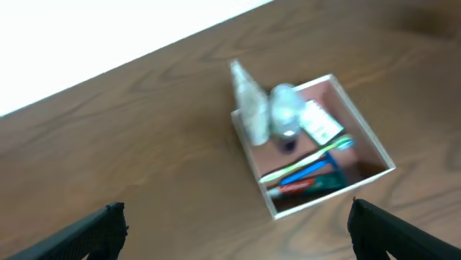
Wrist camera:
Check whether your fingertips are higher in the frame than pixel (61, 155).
No

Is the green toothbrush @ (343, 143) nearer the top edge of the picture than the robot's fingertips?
Yes

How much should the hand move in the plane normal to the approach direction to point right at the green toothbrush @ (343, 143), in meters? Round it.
Right by 0.20 meters, down by 0.14 meters

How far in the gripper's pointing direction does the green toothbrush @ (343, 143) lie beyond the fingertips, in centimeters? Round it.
Around 30 centimeters

